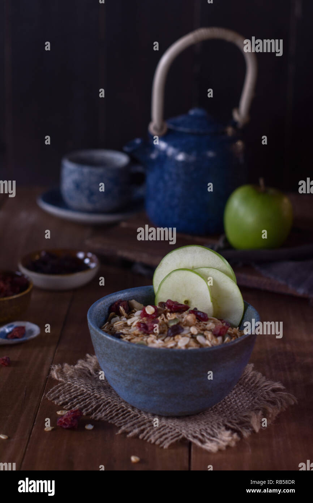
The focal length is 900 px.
Out of the blue speckled teapot and the burlap mat, which is closer in? Answer: burlap mat
Next, the distance between the blue speckled teapot seen at (193, 151) and the ceramic saucer seen at (82, 216). (in centimetres) Answer: 18.5
Compared with the ceramic saucer seen at (82, 216), is the small white ceramic bowl seen at (60, 277) farther from the camera? True or false? Answer: False
Distance of the blue ceramic bowl seen at (167, 364) from the lens (centimetres)? Answer: 65.5
How much farther away does the spot at (268, 97) sit than the apple slice seen at (190, 262) (centimetres)? Answer: 48.4
Could you estimate how much farther the spot at (262, 233) is from the camera than the spot at (204, 314) (centimetres)? Answer: 23.3
How far into the scene is the spot at (71, 282), counting from the camera (centimetres)? Answer: 91.4
